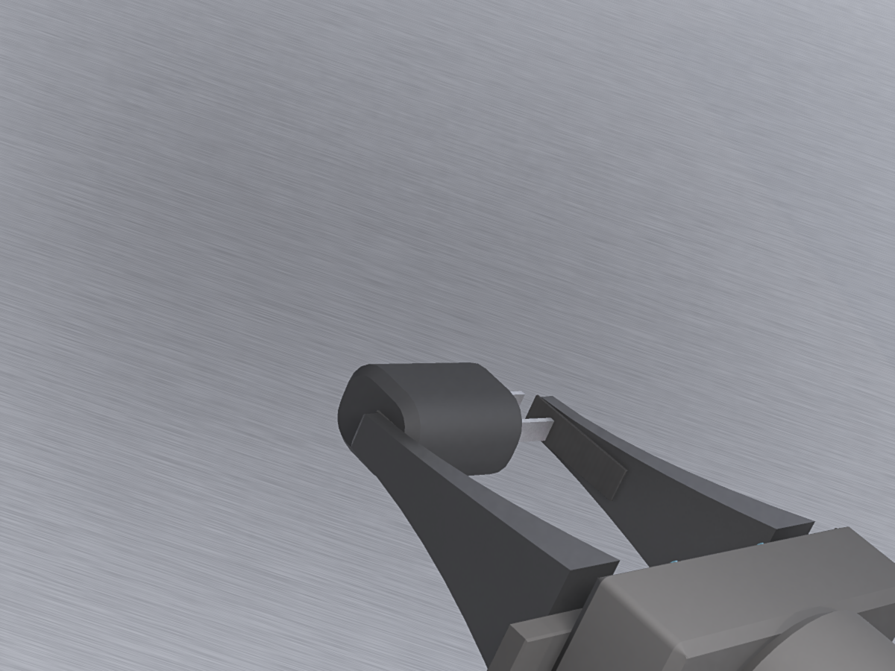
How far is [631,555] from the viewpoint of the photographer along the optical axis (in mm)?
1085

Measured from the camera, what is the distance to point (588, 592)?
0.435 m

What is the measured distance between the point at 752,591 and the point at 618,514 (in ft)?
0.266

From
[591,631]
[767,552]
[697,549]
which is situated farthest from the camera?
[697,549]

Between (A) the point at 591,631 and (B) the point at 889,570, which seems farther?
(B) the point at 889,570

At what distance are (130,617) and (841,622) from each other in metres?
0.562

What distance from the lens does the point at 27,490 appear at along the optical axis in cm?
98.7

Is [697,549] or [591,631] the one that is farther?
[697,549]

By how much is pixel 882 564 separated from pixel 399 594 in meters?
0.552

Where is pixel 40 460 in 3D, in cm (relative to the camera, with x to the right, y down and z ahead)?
(-20.6, 6.3, 100.8)

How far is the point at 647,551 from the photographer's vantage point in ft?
1.667

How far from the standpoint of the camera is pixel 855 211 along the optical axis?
58.77 inches

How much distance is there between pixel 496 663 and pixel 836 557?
95 mm

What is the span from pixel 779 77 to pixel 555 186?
34.3 centimetres

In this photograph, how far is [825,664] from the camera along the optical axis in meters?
0.421

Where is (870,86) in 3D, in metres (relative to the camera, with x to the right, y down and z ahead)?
(0.358, -0.212, 1.687)

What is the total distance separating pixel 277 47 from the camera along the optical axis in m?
1.433

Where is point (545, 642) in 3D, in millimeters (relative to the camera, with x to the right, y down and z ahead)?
(21, 65, 421)

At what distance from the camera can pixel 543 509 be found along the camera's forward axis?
43.12 inches

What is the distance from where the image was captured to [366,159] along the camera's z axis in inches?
52.85

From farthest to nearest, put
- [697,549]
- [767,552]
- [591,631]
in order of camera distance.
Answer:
[697,549] > [767,552] > [591,631]

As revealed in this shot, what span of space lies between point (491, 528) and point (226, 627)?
20.71 inches
